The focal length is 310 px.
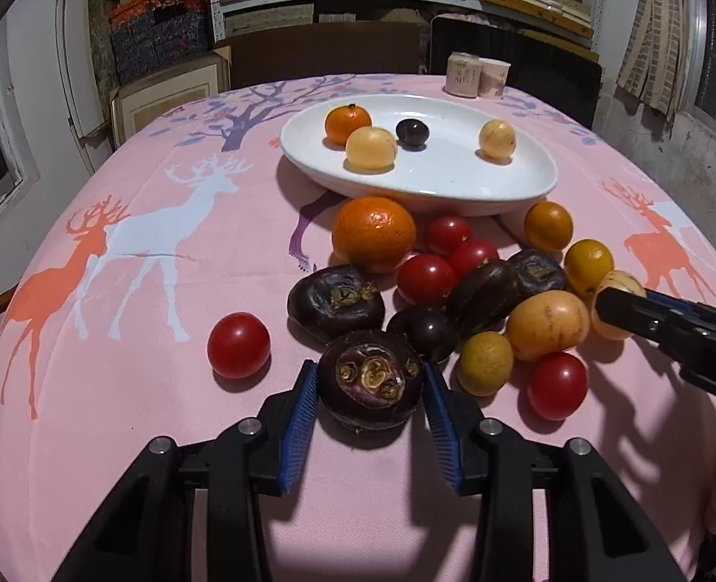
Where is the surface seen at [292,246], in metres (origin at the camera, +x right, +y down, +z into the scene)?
(-0.043, -0.029, 0.197)

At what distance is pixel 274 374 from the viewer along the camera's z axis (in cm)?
13.8

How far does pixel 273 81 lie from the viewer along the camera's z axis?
1.076m

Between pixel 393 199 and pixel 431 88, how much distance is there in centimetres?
49.9

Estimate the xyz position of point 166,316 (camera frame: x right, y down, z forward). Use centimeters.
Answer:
(-11.4, 1.5, 15.7)

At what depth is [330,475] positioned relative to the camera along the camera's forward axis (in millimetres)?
109

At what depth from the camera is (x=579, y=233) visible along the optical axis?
212mm

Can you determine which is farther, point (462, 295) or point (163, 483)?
point (462, 295)

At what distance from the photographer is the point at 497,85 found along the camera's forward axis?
1.532 feet

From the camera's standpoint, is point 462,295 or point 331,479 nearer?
point 331,479

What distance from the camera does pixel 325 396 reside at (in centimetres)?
11.2

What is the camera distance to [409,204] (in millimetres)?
180

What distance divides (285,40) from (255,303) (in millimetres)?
1356

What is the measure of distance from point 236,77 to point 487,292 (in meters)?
1.424

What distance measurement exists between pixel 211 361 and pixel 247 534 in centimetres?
9.6

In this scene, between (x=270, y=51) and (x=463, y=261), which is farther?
(x=270, y=51)

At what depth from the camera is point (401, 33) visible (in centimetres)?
97.5

